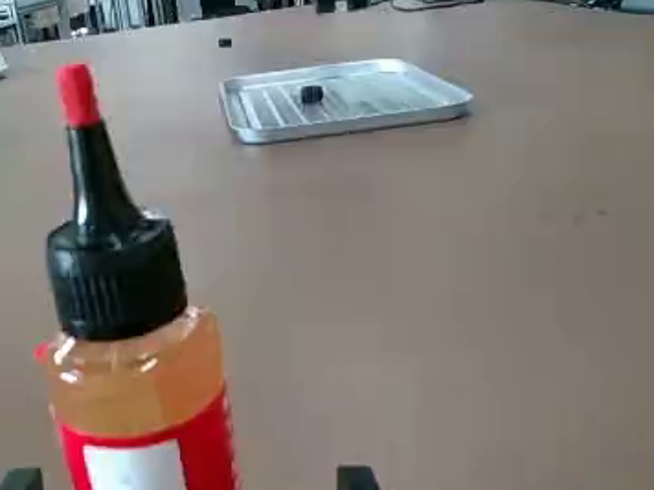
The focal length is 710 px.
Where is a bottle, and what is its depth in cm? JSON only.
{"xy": [135, 360], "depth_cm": 11.7}
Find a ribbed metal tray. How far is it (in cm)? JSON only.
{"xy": [375, 94], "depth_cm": 66.6}
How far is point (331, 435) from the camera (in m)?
0.223
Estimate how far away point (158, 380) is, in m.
0.118
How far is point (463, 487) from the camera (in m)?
0.196
